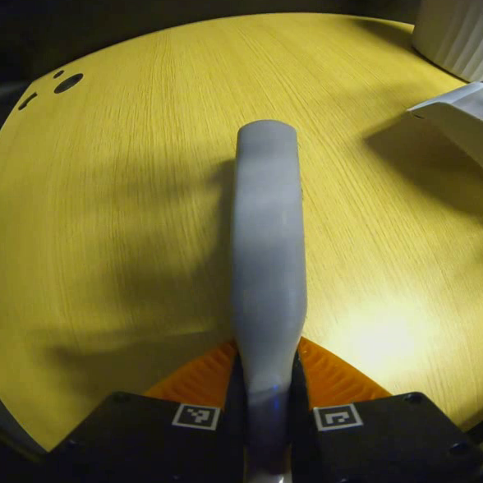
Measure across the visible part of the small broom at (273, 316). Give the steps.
Real size ≈ 3.3 cm
Endpoints: (233, 317), (305, 316)
Size in pixels = √((305 − 233)² + (317 − 316)²) = 72 px
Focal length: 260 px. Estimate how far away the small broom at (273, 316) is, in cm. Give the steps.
Distance from the camera = focal length × real size ÷ size in pixels = 260 × 3.3 ÷ 72 = 11.9 cm
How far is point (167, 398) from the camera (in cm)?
7.4
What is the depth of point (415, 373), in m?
0.136
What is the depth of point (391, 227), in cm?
18.0
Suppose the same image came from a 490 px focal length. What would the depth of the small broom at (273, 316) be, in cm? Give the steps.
Distance from the camera = focal length × real size ÷ size in pixels = 490 × 3.3 ÷ 72 = 22.5 cm
